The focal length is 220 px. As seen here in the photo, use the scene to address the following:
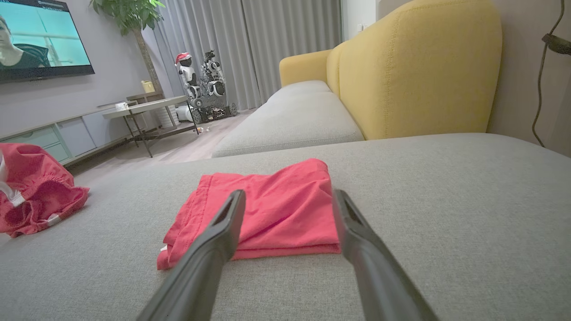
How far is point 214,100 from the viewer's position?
342.8 cm

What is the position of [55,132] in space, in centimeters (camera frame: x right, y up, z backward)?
(-202.8, 40.1, -185.7)

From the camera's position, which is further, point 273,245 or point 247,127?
point 247,127

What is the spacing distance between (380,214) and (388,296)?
23.3 centimetres

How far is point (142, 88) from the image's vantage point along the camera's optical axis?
3159 mm

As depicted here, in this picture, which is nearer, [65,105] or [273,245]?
[273,245]

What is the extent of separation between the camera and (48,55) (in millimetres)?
2020

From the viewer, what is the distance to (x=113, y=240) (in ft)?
1.049

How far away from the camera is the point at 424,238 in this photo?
0.236 m

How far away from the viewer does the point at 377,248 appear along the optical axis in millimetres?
72

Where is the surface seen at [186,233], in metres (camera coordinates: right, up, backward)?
(-0.119, -0.067, -0.263)

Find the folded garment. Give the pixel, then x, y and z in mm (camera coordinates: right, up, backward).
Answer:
[267,183], at (-25, -7, -309)

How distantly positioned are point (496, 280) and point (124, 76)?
152.07 inches

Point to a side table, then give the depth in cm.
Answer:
(142, 107), 195.7 cm

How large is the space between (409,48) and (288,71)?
8.132 feet

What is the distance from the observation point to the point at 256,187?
1.024 feet

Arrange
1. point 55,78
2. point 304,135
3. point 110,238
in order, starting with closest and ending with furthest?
point 110,238
point 304,135
point 55,78

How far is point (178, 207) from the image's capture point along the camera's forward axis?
361 millimetres

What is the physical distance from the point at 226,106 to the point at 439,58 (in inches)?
131.13
